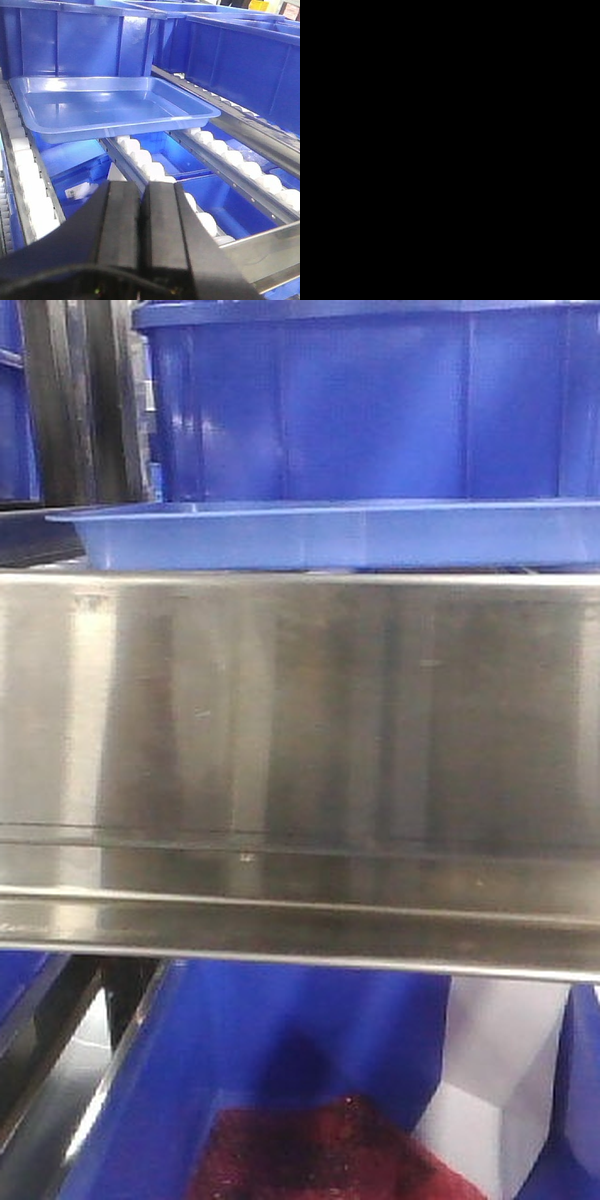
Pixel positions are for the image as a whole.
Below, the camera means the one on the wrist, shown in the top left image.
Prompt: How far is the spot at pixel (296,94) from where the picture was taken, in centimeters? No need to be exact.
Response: roughly 60 cm

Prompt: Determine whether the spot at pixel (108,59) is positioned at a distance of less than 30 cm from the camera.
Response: no

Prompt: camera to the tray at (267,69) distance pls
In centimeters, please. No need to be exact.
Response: roughly 65 cm

